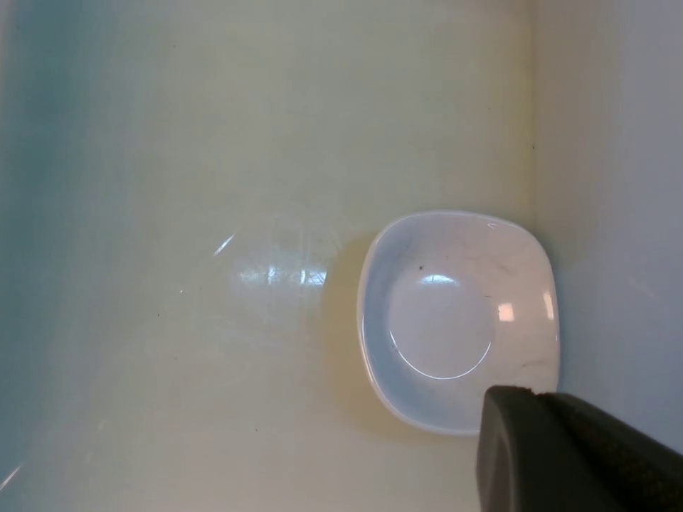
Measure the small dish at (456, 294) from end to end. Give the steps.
Real size: about 13.3 cm
Endpoints: (458, 211), (458, 434)
Apparent size = 434 - 211 = 223 px
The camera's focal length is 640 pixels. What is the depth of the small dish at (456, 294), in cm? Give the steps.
Depth = focal length * real size / apparent size = 640 * 13.3 / 223 = 38.2 cm
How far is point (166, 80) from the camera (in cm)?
36.0
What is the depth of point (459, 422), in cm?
36.6
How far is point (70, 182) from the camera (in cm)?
33.9
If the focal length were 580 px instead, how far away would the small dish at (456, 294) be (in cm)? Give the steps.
Depth = focal length * real size / apparent size = 580 * 13.3 / 223 = 34.6 cm
